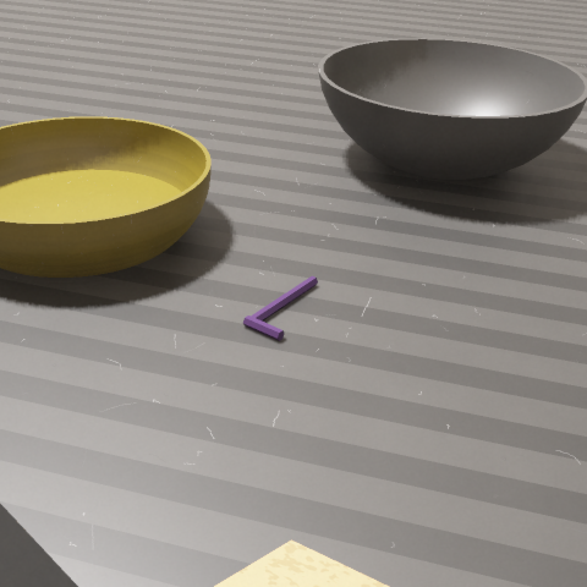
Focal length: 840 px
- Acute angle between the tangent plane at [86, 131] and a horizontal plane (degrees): 83
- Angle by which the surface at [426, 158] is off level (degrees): 53
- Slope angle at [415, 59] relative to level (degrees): 70
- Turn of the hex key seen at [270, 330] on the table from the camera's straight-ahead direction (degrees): 36
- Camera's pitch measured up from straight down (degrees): 59
